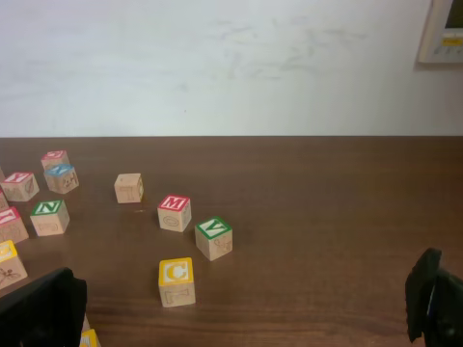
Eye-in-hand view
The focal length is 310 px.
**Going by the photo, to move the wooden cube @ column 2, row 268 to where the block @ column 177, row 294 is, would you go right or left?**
right

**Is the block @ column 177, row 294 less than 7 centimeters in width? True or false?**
true

